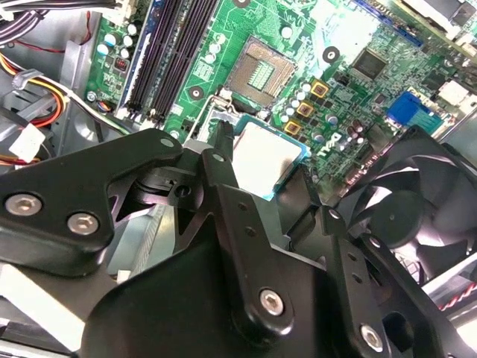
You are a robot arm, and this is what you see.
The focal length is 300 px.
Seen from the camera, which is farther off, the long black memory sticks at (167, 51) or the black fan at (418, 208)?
the long black memory sticks
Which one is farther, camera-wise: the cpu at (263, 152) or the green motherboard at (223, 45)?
the green motherboard
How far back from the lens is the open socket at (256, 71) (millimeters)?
about 222 millimetres
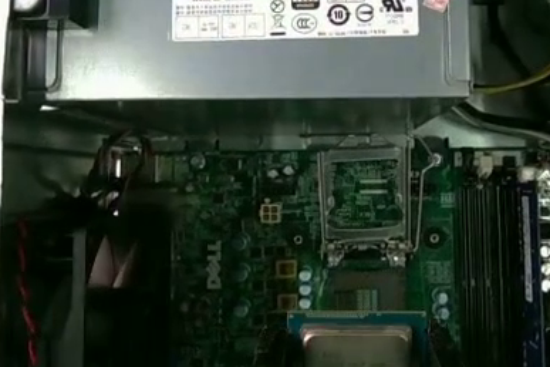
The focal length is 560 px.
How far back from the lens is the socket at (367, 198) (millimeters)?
about 313 millimetres
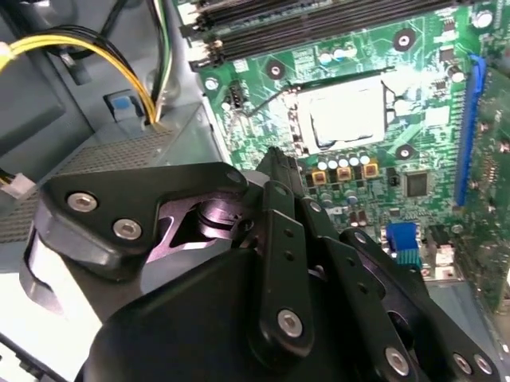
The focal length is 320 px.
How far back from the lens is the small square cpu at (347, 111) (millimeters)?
about 201 millimetres
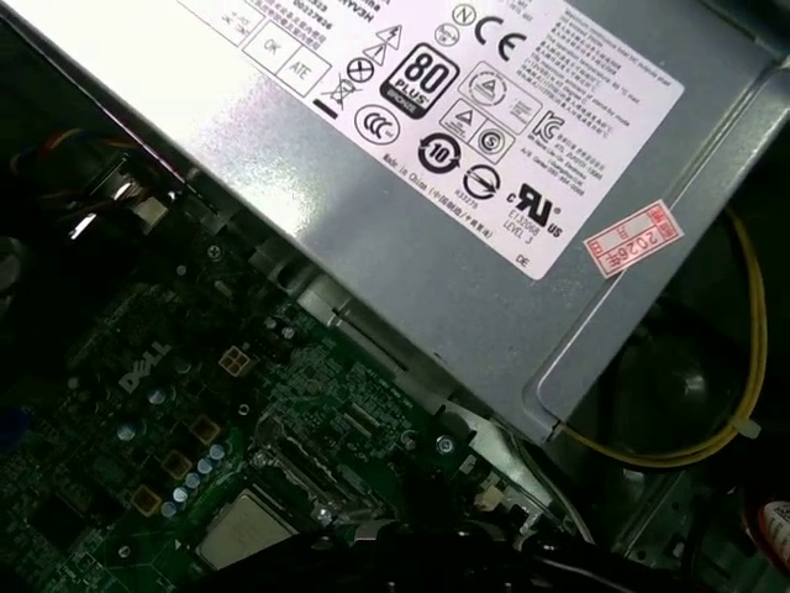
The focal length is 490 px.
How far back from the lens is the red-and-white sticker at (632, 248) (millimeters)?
about 77 millimetres
